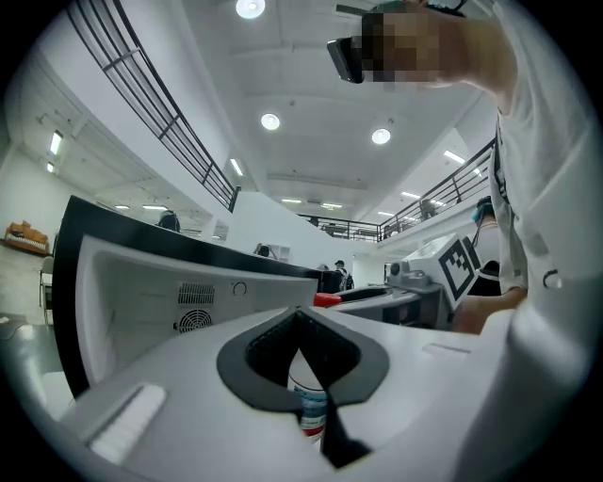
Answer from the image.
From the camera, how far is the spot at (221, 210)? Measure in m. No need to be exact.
4.0 metres
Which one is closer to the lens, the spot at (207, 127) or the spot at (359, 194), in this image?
The spot at (207, 127)
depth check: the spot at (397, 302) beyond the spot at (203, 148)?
Nope
